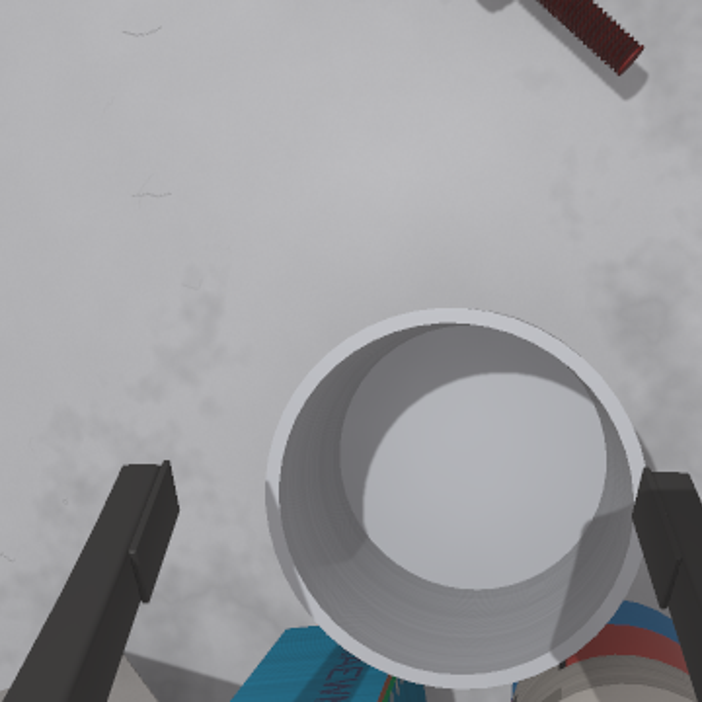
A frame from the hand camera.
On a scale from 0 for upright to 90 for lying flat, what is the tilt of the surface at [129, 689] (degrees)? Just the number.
0
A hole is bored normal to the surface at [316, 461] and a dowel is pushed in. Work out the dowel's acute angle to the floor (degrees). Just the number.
3
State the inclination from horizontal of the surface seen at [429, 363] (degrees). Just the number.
0
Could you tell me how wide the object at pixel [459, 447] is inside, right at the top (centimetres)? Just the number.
6.5
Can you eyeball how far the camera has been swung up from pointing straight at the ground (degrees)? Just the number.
14
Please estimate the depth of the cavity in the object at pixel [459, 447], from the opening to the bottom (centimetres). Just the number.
4.0
